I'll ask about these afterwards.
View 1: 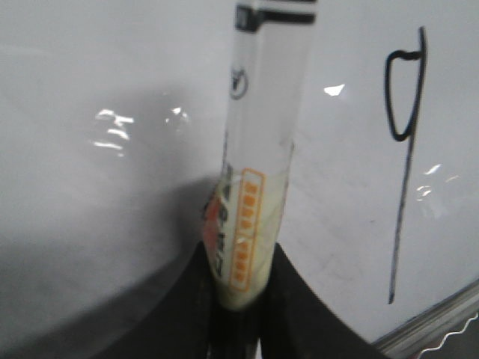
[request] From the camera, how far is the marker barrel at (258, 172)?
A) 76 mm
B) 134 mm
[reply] A
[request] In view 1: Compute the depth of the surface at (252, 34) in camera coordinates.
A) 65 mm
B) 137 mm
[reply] A
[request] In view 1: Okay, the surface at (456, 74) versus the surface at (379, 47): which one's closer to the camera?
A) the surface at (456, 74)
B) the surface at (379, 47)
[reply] B
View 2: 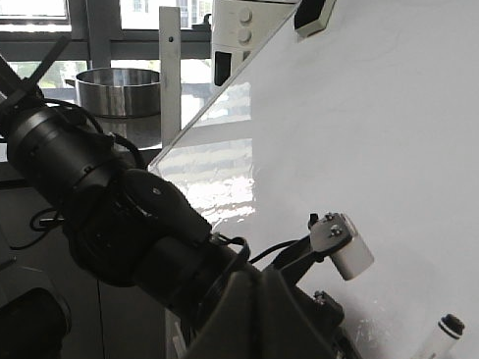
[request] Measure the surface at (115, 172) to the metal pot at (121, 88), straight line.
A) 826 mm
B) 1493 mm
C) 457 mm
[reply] A
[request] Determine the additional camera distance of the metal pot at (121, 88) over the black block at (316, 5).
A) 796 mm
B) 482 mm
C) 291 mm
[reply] C
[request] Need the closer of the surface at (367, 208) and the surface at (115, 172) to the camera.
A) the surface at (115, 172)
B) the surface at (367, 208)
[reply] A
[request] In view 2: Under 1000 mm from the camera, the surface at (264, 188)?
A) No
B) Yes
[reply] B
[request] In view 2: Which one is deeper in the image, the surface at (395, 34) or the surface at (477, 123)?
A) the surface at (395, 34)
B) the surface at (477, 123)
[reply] A
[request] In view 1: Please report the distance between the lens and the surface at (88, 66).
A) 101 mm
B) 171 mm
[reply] A
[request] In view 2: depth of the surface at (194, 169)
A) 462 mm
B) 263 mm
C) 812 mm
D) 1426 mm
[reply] C
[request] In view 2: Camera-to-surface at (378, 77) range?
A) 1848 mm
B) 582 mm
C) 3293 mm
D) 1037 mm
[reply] B
